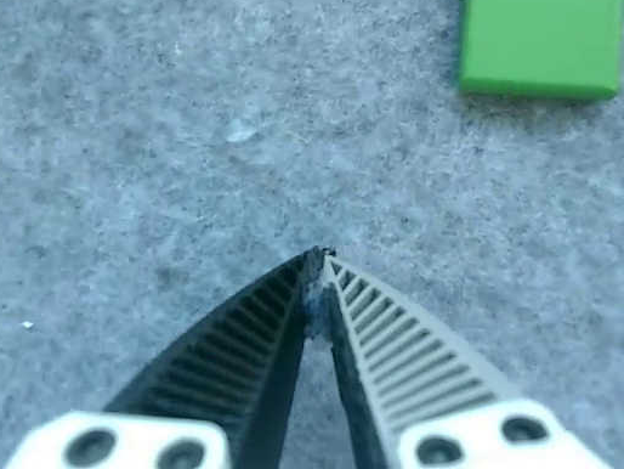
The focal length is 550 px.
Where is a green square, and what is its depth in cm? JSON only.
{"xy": [544, 0], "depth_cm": 12.3}
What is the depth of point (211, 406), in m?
0.08
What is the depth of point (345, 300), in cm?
10.7
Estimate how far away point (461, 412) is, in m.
0.08
